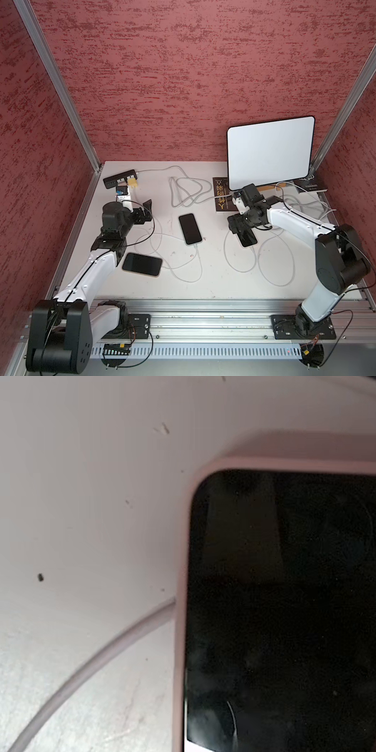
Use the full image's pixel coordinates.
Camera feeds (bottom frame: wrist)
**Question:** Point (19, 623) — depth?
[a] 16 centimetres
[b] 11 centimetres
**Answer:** [a] 16 centimetres

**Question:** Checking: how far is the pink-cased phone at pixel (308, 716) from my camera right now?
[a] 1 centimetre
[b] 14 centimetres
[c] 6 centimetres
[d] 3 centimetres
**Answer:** [b] 14 centimetres

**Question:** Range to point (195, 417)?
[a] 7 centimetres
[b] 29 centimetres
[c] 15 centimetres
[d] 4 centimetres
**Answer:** [c] 15 centimetres

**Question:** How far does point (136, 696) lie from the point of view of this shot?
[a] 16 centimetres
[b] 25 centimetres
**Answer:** [a] 16 centimetres

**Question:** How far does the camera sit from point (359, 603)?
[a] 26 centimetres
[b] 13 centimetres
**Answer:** [b] 13 centimetres

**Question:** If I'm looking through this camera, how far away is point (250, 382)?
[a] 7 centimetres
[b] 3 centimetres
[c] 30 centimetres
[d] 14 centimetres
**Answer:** [d] 14 centimetres

